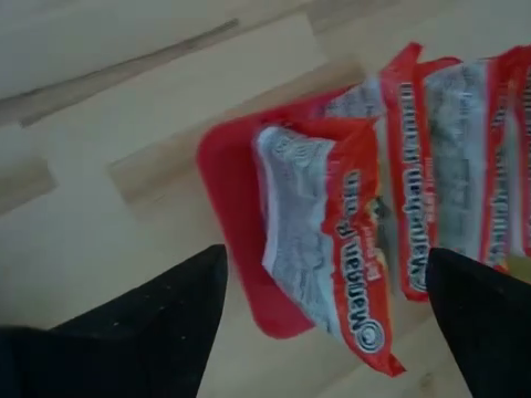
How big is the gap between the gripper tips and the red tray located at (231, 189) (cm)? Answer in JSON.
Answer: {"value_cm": 14.5}
